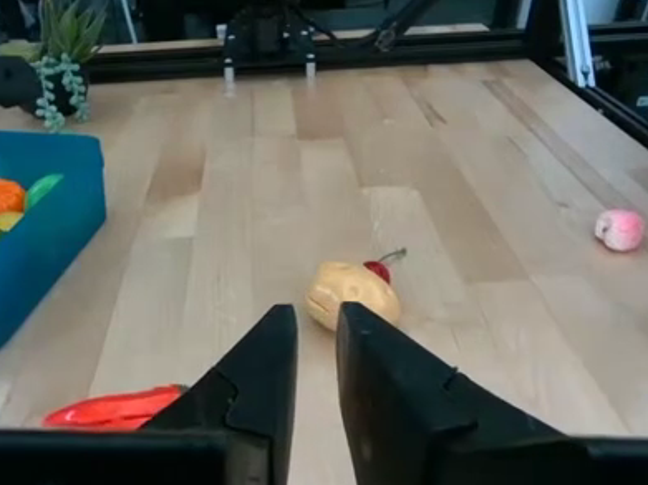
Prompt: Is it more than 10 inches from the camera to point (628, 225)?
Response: Yes.

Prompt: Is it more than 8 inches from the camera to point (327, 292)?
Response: Yes.

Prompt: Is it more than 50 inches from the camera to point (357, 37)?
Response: No.

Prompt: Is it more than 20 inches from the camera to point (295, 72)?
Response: Yes.

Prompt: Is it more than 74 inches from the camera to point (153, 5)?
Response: No.

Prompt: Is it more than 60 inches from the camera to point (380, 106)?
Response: No.

